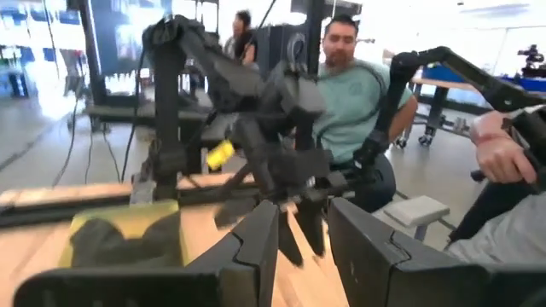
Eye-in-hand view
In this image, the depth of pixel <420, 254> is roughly 6.1 centimeters.
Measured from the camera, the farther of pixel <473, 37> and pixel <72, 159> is pixel <473, 37>.
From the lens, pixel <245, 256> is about 6.1 centimeters away.
